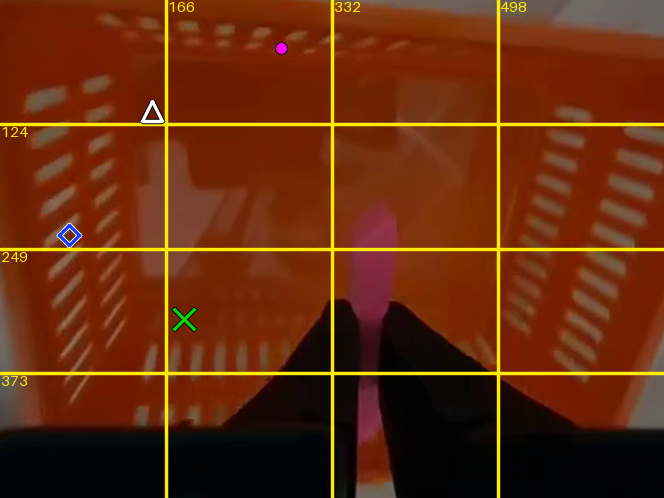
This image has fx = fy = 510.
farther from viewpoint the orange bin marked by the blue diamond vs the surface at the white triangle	the surface at the white triangle
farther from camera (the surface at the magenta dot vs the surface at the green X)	the surface at the green X
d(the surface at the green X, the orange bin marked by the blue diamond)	0.059 m
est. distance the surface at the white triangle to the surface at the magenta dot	0.042 m
